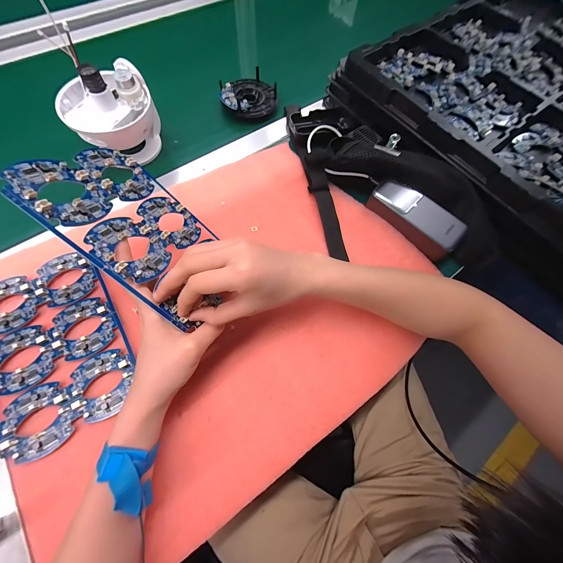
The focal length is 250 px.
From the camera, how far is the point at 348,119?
452mm

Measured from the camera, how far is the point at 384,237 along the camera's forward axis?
14.24 inches

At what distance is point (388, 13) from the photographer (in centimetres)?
87.3

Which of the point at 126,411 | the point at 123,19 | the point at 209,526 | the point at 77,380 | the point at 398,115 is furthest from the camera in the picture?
the point at 123,19

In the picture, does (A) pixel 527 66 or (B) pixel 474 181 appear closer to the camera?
(B) pixel 474 181

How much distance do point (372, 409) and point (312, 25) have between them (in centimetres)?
128.1

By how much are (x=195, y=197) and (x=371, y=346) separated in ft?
1.034

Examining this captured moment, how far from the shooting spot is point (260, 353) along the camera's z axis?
30.0 centimetres

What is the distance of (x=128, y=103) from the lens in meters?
0.354

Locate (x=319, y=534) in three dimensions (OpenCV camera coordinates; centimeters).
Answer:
(5.9, 39.1, 39.2)

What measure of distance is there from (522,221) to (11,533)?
0.642 meters

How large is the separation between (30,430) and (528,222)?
2.007 ft

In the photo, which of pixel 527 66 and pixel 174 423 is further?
pixel 527 66

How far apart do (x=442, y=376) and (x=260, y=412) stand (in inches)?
16.03

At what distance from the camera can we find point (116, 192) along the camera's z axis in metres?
0.259

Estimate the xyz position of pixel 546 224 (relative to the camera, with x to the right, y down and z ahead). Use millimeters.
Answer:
(325, -70, 310)

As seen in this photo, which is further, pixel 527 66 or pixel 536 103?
pixel 527 66

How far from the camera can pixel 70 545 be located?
191 millimetres

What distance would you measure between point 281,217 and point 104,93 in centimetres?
28.6

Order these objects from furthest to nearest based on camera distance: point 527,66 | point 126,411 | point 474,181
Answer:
point 527,66 → point 474,181 → point 126,411

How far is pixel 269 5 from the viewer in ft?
2.946

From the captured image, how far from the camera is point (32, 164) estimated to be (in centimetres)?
21.3

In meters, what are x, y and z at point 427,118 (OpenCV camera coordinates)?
(0.202, -0.225, 0.350)
